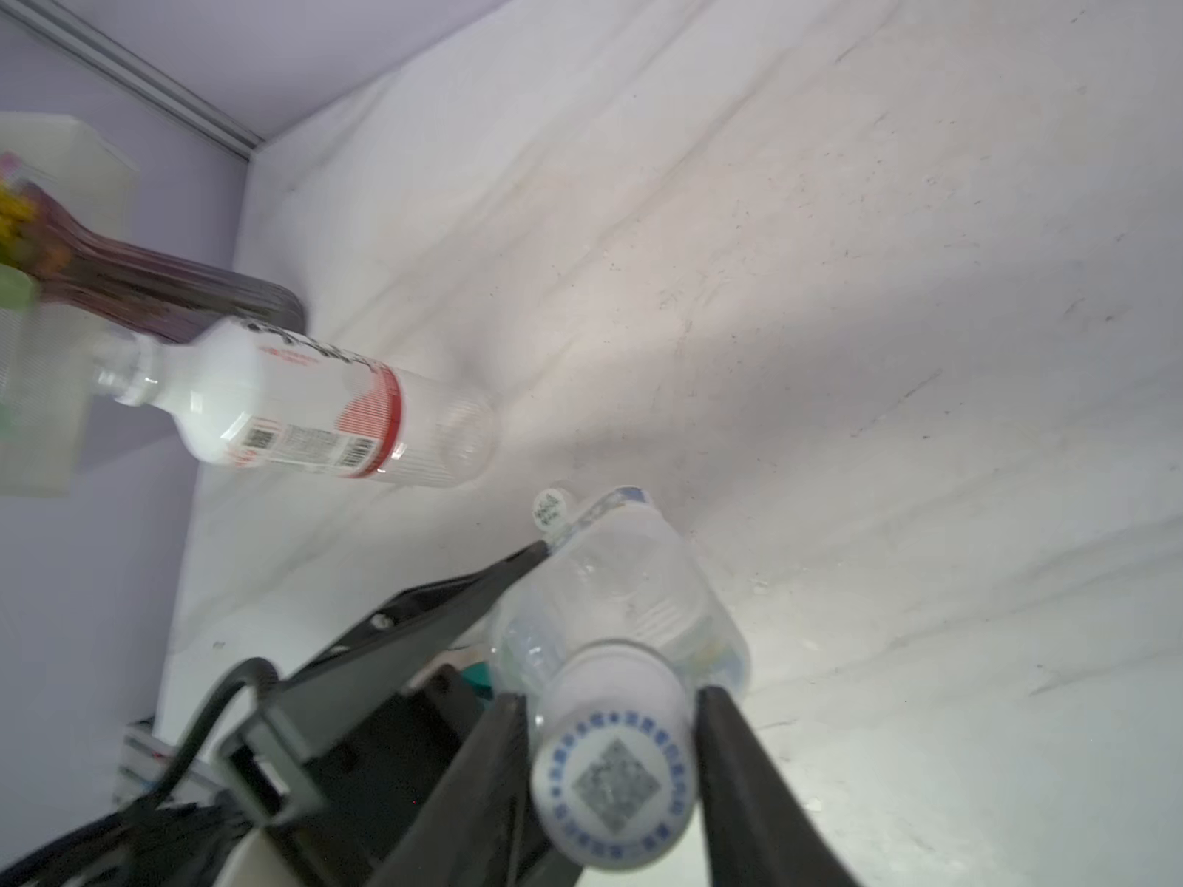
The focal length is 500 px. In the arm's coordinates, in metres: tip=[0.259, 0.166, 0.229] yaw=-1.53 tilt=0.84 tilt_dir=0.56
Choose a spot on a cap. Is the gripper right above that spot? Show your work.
Cap: pixel (614, 767)
Going straight down, the gripper lands at: (609, 717)
Gap right in the picture ≈ 0.009 m
Gap up in the picture ≈ -0.003 m
Picture right, in the arm's axes = (cos(yaw), sin(yaw)) = (cos(-1.53), sin(-1.53)) = (0.041, -0.999)
Picture up, in the arm's axes = (-sin(yaw), cos(yaw)) = (0.999, 0.041)
Move = gap right × picture right + gap up × picture up = 0.009 × (0.041, -0.999) + (-0.003) × (0.999, 0.041) = (-0.003, -0.009) m
Goal = tip + move = (0.259, 0.166) + (-0.003, -0.009) = (0.256, 0.157) m
Length of the move = √((-0.003)² + (-0.009)²) = 0.009 m
Lined up (within 0.02 m)? 0.009 < 0.02, so yes
